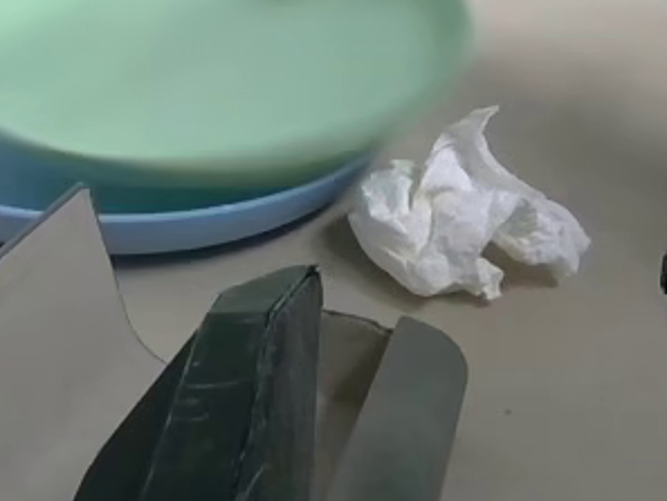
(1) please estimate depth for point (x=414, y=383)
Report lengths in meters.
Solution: The camera is separated from point (x=414, y=383) by 0.20 m.
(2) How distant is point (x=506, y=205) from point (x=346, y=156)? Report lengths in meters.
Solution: Measured point to point, point (x=346, y=156) and point (x=506, y=205) are 0.05 m apart.
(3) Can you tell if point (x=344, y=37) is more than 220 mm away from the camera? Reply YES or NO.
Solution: YES
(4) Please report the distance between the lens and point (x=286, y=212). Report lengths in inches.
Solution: Point (x=286, y=212) is at a depth of 11 in.
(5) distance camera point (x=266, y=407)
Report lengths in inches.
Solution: Point (x=266, y=407) lies at roughly 3 in from the camera.
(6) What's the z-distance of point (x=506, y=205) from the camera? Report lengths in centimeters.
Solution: From the viewpoint of this photo, point (x=506, y=205) is 26 cm away.
